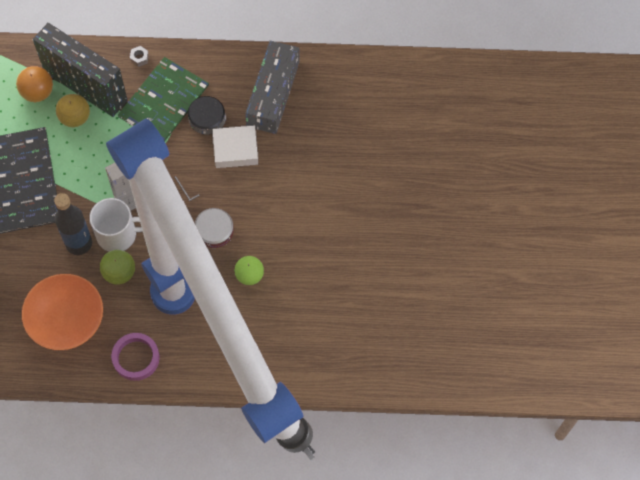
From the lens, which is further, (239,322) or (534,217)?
(534,217)

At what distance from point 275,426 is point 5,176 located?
108.4 cm

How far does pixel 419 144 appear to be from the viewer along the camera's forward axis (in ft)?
10.12

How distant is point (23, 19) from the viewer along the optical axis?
12.828 ft

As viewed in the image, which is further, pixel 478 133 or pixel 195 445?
pixel 195 445

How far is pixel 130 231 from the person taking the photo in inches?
115.23

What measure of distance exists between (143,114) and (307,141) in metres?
0.38

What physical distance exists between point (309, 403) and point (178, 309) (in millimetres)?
345

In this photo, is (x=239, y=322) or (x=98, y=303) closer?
(x=239, y=322)

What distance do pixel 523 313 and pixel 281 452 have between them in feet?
2.73

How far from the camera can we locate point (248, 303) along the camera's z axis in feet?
9.61

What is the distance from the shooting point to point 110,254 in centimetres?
290.0

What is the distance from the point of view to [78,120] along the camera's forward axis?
303.9cm

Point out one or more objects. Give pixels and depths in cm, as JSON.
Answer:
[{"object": "can", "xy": [215, 227], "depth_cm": 295.9}]

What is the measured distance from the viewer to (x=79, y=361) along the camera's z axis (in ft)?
9.43

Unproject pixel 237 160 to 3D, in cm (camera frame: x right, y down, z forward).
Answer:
(-18.5, -17.8, 302.7)

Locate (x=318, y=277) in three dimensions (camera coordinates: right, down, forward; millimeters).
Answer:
(-3, 82, 2956)

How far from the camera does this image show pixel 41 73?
305.8 cm
